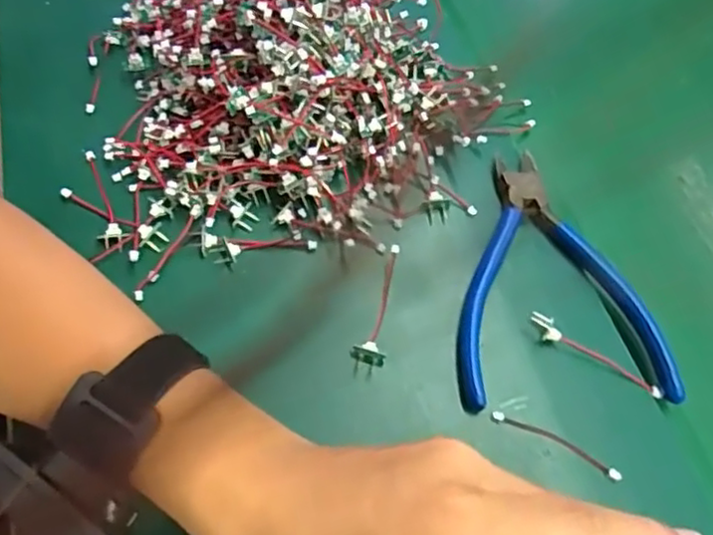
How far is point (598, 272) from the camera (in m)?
0.33
